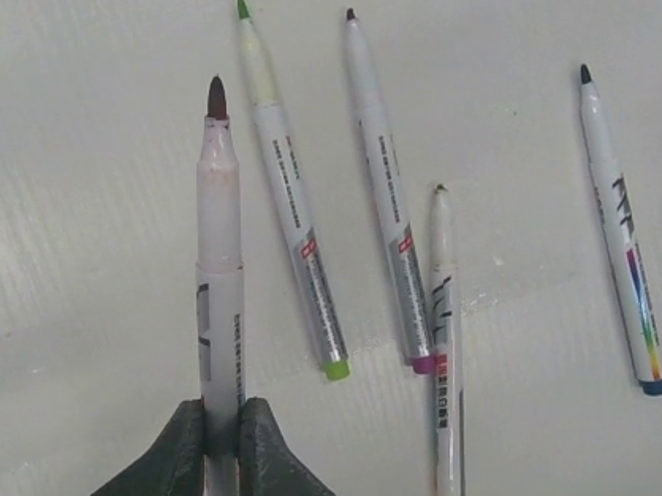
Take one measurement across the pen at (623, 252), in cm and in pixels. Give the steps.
True size ~ 13.5 cm
Edge pixels: (583, 65), (654, 395)
Size in pixels = sqrt((654 - 583)**2 + (395 - 65)**2) = 338 px
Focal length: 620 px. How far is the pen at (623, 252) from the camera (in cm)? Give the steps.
Depth = focal length * true size / size in pixels = 620 * 13.5 / 338 = 24.8 cm
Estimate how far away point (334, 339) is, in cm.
22.4
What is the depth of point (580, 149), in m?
0.233
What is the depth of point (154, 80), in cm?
20.5
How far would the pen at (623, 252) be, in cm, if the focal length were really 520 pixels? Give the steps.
Depth = focal length * true size / size in pixels = 520 * 13.5 / 338 = 20.8 cm
